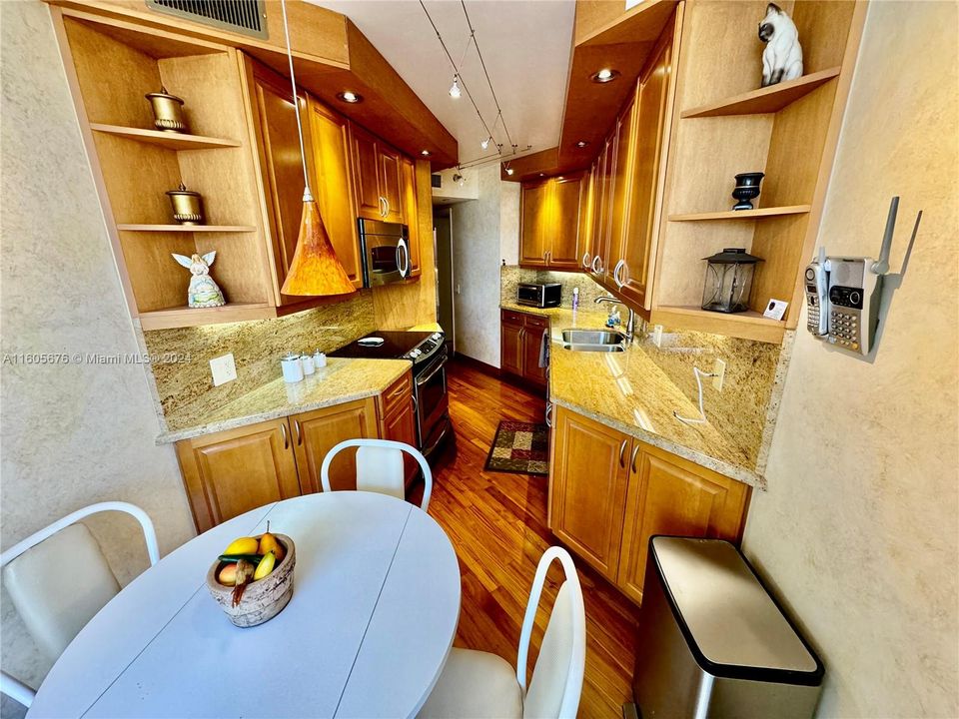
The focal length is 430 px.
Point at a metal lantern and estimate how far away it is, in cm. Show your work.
Position in the image: (728, 281)
Opposite edges: (717, 311), (740, 248)
Size in the image = √((740 − 717)² + (311 − 248)²) = 67 px
Actual size ≈ 18.4 cm
Distance = focal length × actual size ÷ size in the image = 430 × 18.4 ÷ 67 = 118.1 cm
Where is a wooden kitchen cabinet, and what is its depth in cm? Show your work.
Position in the image: (646, 176)
Opposite edges: (634, 302), (664, 34)
Size in the image = √((664 − 634)² + (302 − 34)²) = 270 px
Actual size ≈ 85.9 cm
Distance = focal length × actual size ÷ size in the image = 430 × 85.9 ÷ 270 = 136.8 cm
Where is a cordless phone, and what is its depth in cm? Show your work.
Position in the image: (817, 298)
Opposite edges: (817, 336), (820, 252)
Size in the image = √((820 − 817)² + (336 − 252)²) = 84 px
Actual size ≈ 17.6 cm
Distance = focal length × actual size ÷ size in the image = 430 × 17.6 ÷ 84 = 90.1 cm
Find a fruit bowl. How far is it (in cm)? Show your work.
Position in the image: (258, 590)
Opposite edges: (223, 610), (296, 562)
Size in the image = √((296 − 223)² + (610 − 562)²) = 87 px
Actual size ≈ 16.8 cm
Distance = focal length × actual size ÷ size in the image = 430 × 16.8 ÷ 87 = 83.0 cm
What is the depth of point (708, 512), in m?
1.25
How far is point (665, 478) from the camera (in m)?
1.31
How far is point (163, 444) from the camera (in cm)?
139.0
